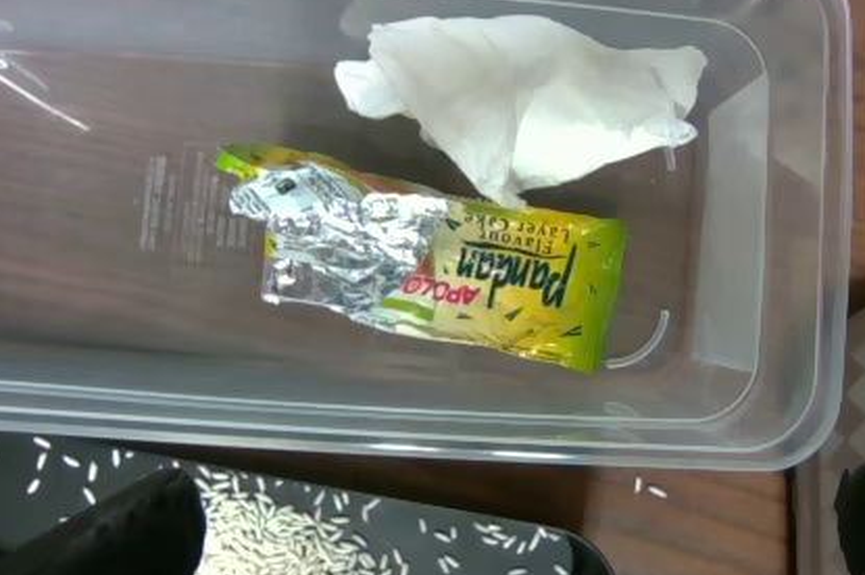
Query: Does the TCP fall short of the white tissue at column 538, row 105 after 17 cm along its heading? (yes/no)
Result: No.
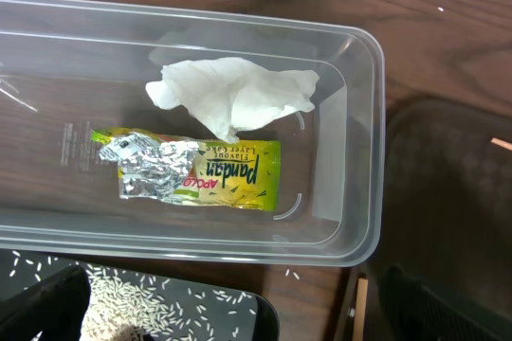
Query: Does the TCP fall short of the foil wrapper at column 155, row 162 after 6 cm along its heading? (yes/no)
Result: Yes.
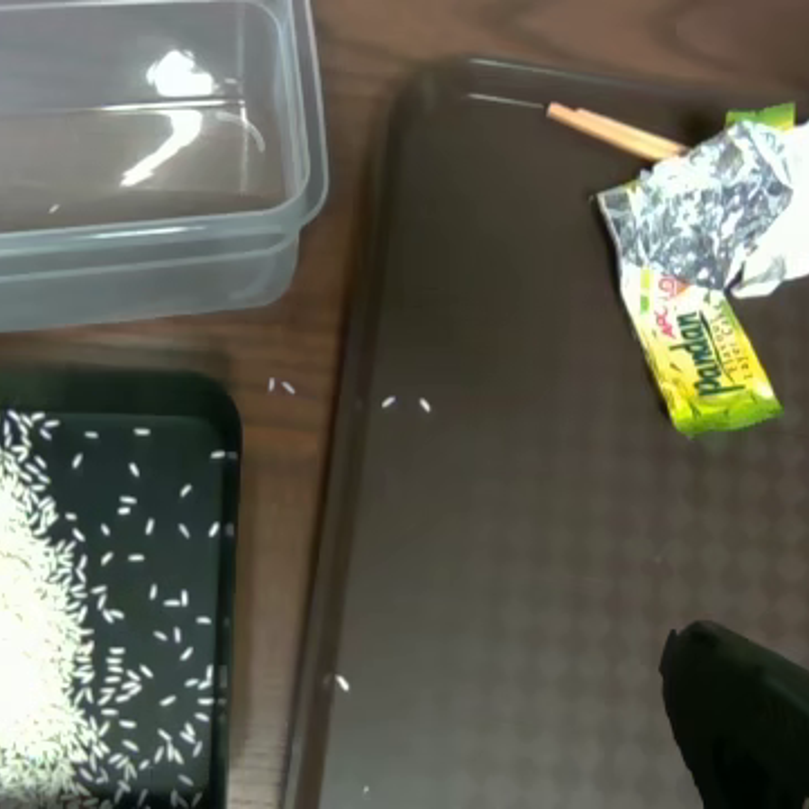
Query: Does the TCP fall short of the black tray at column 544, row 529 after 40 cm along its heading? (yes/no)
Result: No.
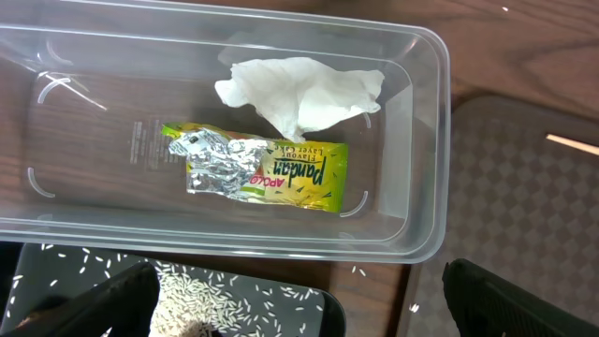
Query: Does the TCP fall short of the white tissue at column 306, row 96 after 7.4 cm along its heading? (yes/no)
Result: Yes.
